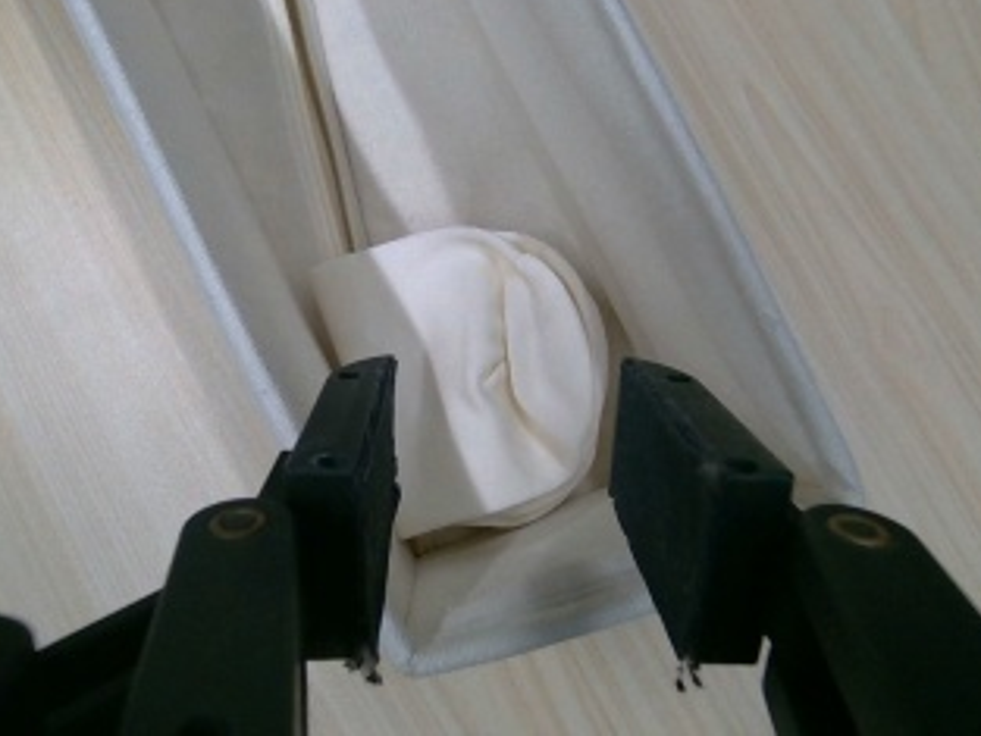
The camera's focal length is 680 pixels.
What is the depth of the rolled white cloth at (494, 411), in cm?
19.7
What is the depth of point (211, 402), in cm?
23.5
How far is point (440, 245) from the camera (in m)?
0.199
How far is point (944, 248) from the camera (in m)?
0.241
